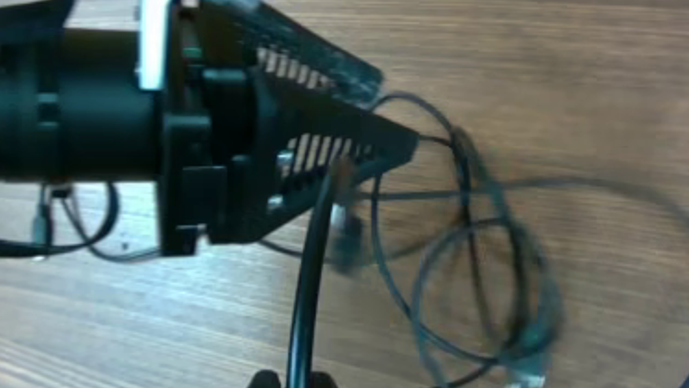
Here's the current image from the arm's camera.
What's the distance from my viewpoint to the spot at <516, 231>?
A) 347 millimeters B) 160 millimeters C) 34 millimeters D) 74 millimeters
A)

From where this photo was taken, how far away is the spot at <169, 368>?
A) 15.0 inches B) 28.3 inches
A)

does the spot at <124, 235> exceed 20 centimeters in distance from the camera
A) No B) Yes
B)

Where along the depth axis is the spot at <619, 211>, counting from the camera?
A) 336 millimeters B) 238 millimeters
A)

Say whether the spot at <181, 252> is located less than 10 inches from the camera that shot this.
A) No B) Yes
B)

